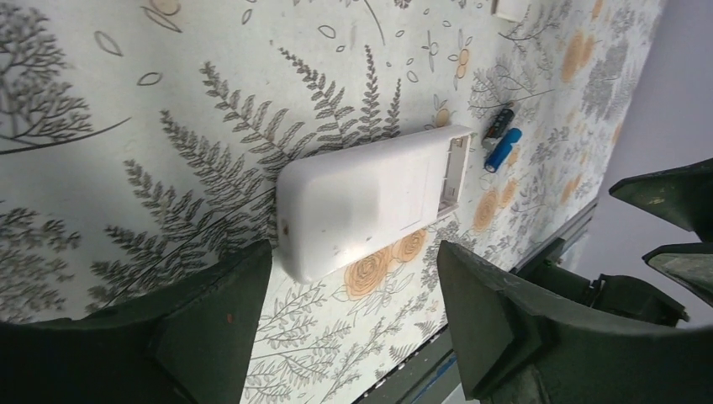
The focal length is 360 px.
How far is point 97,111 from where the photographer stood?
96 mm

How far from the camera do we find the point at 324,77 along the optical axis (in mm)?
145

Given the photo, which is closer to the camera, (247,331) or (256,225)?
(247,331)

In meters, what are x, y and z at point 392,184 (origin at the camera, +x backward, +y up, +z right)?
(-0.171, 0.010, 0.016)

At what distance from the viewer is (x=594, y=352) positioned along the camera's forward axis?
52 millimetres

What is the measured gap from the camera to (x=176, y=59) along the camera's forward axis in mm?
105

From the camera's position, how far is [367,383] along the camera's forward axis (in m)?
0.263

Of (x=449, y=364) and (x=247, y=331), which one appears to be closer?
(x=247, y=331)

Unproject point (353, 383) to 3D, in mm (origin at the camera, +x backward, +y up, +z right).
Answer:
(-248, -122, -3)

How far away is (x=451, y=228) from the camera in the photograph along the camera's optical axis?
0.274 m

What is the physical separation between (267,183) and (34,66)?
7.5cm

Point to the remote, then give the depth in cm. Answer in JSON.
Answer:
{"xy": [370, 198], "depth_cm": 16.3}

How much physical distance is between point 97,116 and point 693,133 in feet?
2.552

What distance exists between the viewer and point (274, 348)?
178 millimetres

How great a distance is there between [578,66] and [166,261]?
1.322ft

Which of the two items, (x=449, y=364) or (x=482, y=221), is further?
(x=449, y=364)

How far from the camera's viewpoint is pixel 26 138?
88 millimetres

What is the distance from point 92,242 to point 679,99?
78.0cm
